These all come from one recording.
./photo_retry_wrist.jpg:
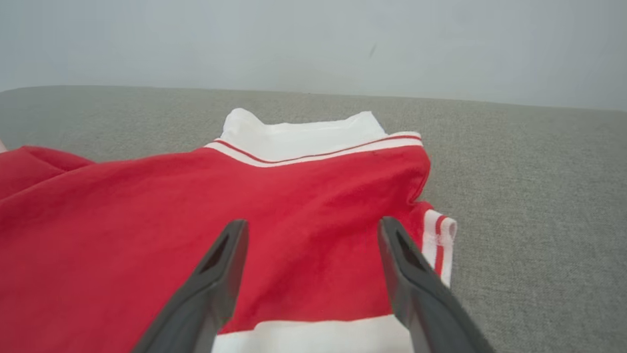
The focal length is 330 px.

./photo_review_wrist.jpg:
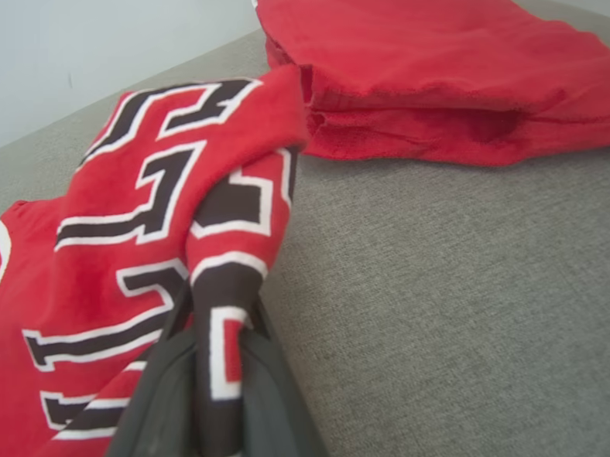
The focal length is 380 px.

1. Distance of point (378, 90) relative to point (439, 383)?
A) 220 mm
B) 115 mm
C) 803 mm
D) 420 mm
B
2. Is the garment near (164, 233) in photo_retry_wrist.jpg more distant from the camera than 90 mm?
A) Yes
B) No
A
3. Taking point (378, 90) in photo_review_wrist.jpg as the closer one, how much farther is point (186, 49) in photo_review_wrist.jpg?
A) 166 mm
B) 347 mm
B
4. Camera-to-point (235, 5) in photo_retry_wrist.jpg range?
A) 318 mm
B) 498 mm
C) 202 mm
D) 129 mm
B
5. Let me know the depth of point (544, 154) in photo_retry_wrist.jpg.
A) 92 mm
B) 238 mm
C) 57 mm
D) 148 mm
B
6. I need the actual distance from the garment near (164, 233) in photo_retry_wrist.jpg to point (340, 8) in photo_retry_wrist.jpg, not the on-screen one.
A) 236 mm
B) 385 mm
B
